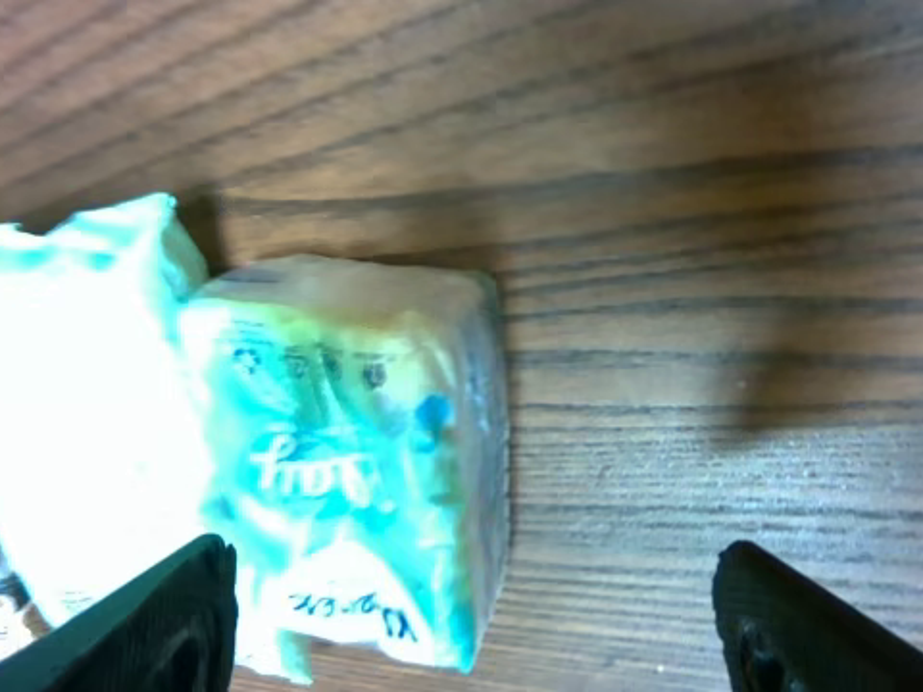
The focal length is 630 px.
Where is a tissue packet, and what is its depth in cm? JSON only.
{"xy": [345, 356], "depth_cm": 9.3}
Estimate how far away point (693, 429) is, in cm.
11.1
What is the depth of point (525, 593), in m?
0.139
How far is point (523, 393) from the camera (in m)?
0.118
